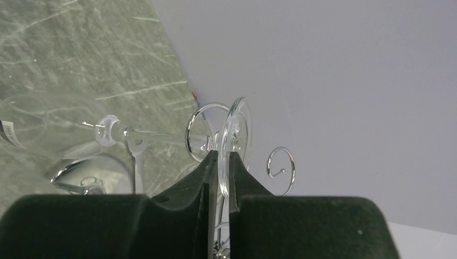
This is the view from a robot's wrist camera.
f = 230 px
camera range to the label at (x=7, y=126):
32.3 cm
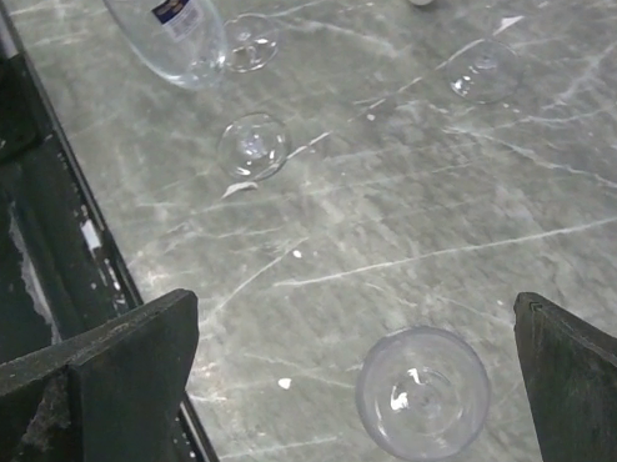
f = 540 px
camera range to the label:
30.8 cm
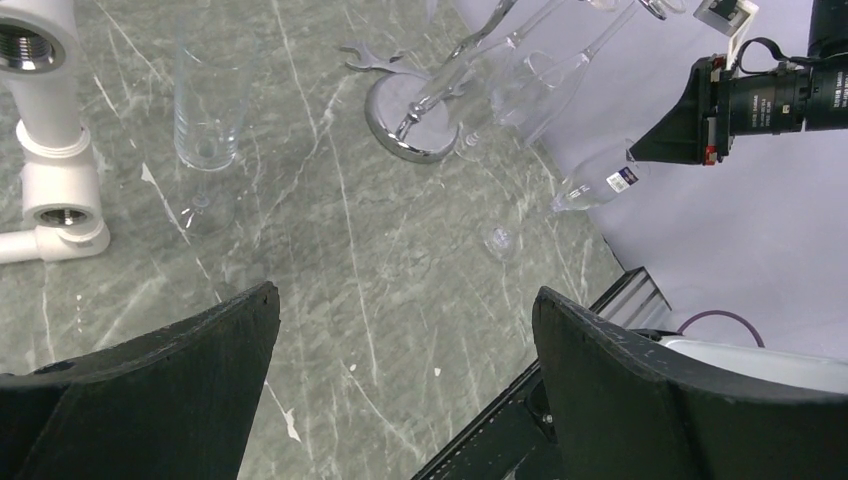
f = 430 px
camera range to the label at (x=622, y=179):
49.4 cm
